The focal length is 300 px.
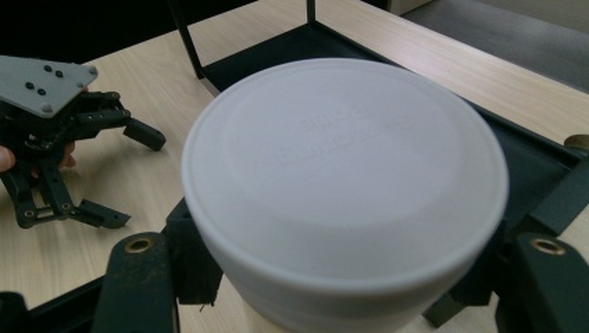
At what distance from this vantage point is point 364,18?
19.03 inches

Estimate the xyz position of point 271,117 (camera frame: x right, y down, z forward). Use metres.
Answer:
(-0.006, -0.013, 0.082)

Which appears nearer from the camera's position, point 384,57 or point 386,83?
point 386,83

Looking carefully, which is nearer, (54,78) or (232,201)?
(232,201)

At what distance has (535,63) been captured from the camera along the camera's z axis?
54.75 inches

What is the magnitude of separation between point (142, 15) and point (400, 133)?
4.455ft

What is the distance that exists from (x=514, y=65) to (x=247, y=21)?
39.8 cm

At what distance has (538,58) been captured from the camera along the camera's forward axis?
55.48 inches

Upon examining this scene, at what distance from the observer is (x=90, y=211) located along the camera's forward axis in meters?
0.238

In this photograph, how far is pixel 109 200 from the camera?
28.6cm

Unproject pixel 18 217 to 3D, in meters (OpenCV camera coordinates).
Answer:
(-0.195, 0.036, 0.213)

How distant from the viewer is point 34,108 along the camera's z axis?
0.639ft

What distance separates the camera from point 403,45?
1.388 ft

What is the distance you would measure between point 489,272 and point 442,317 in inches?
5.00

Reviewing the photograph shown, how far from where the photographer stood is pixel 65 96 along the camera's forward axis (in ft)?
0.695

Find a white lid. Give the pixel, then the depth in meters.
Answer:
[343, 181], 0.068 meters

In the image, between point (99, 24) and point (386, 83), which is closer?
point (386, 83)

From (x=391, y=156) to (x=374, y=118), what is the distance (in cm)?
1.3
